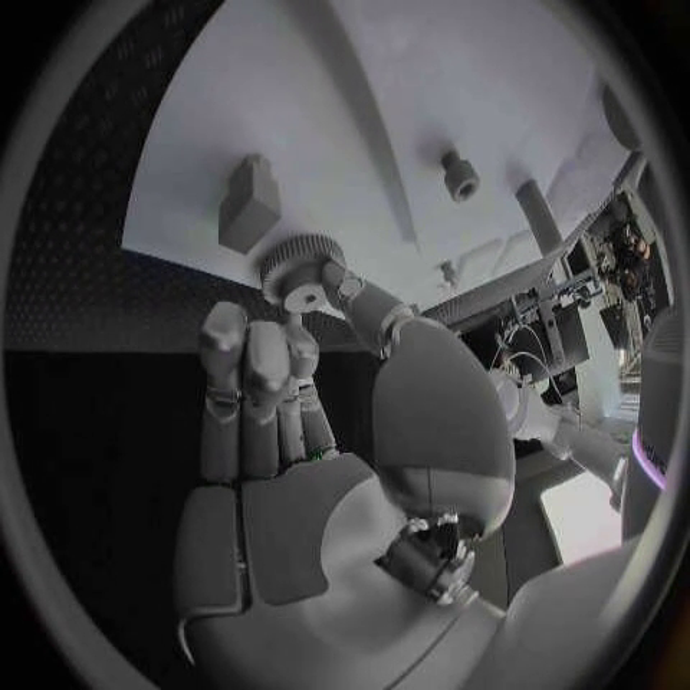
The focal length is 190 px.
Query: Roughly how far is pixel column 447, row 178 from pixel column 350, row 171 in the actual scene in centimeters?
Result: 4.3
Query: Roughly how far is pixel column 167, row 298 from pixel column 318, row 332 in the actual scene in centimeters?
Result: 20.6
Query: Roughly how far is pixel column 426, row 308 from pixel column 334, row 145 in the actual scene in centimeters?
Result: 32.2
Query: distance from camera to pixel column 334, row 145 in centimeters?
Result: 6.2
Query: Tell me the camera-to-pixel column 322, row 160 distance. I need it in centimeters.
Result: 6.7
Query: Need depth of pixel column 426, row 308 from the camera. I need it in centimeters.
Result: 33.9
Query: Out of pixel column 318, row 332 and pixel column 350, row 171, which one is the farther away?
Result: pixel column 318, row 332
